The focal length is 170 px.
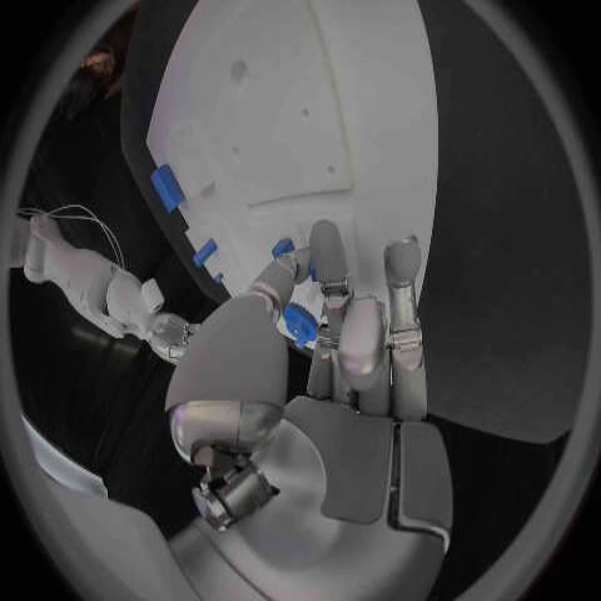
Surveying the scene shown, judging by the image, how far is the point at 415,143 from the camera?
6.2 cm

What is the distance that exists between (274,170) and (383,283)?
109 millimetres

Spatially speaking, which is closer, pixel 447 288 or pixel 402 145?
pixel 402 145

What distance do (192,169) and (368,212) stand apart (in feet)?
0.648

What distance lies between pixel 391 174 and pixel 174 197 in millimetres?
288

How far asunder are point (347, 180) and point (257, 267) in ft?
0.529

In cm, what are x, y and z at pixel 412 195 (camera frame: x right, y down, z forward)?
(6.3, -4.8, 7.9)

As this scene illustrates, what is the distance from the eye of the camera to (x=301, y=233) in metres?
0.136

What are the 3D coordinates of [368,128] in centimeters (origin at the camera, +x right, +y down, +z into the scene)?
(3.6, -7.5, 7.0)

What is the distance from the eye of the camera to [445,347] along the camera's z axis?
0.139 metres

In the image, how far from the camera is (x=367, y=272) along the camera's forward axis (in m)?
0.132

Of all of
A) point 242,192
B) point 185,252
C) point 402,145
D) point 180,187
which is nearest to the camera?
point 402,145

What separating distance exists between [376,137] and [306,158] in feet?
0.142

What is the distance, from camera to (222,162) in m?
0.130

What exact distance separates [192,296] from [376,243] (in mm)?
1554

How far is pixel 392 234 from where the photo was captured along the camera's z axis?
0.100m

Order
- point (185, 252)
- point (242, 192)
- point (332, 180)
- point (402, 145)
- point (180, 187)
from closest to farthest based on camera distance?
point (402, 145), point (332, 180), point (242, 192), point (180, 187), point (185, 252)

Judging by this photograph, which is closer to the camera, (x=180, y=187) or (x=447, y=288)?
(x=447, y=288)

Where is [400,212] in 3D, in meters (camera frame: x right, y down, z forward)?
(0.060, -0.044, 0.089)

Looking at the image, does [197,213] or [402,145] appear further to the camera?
[197,213]

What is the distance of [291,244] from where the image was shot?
0.145 m

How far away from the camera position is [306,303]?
215 mm

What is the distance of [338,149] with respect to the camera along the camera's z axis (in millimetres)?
79
